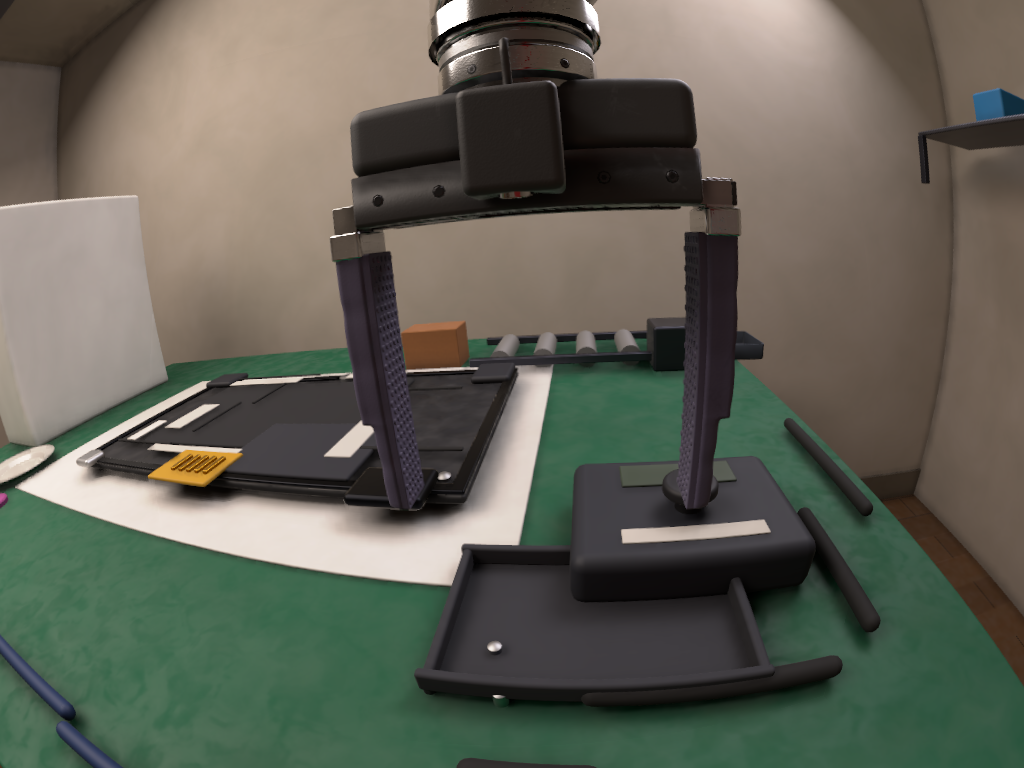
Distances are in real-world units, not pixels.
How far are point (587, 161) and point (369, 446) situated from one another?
0.494m

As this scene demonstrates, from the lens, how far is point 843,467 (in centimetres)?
45.6

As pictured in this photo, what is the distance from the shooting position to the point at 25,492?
0.502m

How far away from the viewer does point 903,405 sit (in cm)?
129.3

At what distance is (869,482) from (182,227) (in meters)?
2.918

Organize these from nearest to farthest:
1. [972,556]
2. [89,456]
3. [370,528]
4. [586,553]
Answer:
[586,553], [370,528], [89,456], [972,556]

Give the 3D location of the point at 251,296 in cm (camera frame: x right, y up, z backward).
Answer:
(-97.2, 32.7, -151.1)

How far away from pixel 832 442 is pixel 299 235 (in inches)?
79.76

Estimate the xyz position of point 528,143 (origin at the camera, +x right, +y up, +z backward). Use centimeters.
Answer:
(0.5, 7.2, -12.5)

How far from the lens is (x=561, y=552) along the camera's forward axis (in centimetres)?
36.5

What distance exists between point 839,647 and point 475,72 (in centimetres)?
40.0

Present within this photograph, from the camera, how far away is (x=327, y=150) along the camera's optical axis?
1.306 m

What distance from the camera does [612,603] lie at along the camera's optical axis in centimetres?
32.1

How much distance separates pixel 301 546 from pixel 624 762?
0.360m

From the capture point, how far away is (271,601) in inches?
13.48

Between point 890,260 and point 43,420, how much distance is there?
2.541 meters

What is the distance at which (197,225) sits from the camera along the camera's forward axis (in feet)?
4.751

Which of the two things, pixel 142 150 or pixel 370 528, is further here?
pixel 142 150

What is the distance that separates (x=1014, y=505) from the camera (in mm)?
791

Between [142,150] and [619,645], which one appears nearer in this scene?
[619,645]

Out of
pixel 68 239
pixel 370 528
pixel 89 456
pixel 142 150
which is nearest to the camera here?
pixel 370 528

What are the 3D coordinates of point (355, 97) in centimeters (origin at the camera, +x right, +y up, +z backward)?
(-50.8, 93.0, -123.7)

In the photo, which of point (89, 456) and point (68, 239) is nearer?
point (89, 456)
